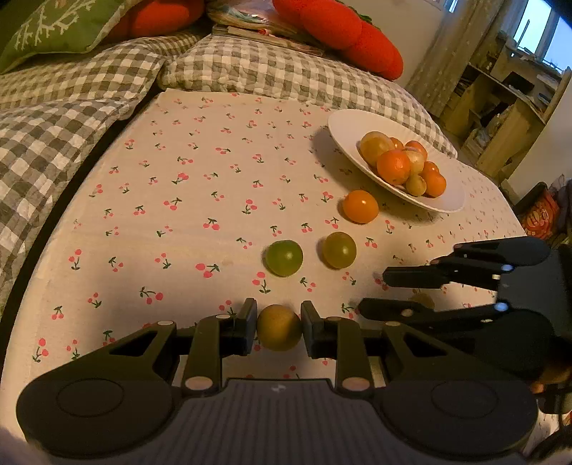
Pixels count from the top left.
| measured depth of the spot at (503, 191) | 1434 millimetres |
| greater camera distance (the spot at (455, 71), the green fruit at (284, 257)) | The spot at (455, 71) |
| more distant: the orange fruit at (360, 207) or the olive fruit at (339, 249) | The orange fruit |
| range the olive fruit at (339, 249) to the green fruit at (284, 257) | 47 millimetres |
